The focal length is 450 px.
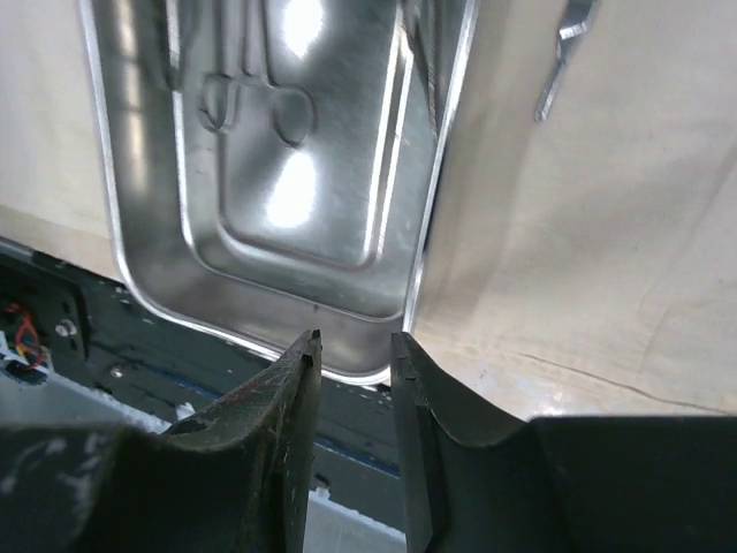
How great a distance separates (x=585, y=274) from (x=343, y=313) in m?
0.119

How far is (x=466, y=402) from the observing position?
0.088 m

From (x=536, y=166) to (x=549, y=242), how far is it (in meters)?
0.034

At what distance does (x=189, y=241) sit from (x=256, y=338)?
0.079 meters

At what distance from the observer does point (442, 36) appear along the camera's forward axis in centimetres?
17.7

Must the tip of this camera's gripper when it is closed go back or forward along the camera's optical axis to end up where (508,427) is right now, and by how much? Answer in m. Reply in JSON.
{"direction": "back", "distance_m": 0.077}

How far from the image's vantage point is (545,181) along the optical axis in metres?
0.187

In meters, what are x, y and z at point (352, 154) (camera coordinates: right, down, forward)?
(-0.007, -0.059, 0.210)

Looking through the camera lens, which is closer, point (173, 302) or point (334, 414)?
point (173, 302)

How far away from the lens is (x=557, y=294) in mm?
205

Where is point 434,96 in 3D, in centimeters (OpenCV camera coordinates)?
(2.8, -7.7, 18.8)

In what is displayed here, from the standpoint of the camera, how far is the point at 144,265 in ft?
0.783

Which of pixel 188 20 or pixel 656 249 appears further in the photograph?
pixel 188 20

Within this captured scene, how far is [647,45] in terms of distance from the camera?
15.6cm

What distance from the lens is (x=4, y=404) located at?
0.455m

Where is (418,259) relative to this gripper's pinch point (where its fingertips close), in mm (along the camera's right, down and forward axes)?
(28, -30, 67)

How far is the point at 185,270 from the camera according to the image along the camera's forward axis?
257mm

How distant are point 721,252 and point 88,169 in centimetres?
33.0

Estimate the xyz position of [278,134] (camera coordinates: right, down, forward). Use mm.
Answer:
(-44, -71, 219)

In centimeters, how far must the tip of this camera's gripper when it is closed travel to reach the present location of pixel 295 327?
9.2

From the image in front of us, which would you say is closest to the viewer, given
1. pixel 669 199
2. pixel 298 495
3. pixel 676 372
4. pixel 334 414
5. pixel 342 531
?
pixel 298 495

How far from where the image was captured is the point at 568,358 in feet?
0.714

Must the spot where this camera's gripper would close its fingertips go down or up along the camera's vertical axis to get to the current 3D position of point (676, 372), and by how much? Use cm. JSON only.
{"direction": "down", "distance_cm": 2.2}

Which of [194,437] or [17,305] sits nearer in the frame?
[194,437]

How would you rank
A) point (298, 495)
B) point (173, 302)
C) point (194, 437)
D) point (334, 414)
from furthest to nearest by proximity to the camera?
point (334, 414)
point (173, 302)
point (298, 495)
point (194, 437)

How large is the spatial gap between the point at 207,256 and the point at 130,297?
9.5 cm

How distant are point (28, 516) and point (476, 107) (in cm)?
18.9
